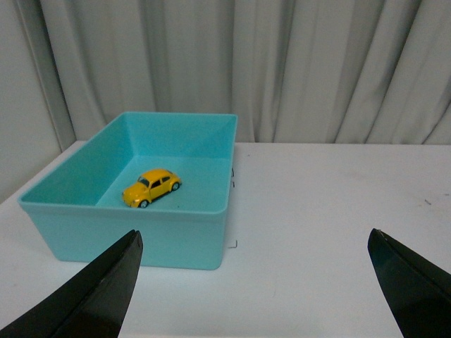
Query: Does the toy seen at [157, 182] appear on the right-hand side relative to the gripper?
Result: no
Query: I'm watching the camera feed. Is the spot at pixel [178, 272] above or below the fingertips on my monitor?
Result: below
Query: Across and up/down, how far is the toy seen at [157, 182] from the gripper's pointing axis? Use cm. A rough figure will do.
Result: left by 12 and down by 18
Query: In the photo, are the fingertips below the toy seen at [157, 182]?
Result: yes
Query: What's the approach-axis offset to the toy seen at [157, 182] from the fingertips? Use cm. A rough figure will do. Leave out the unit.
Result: 33
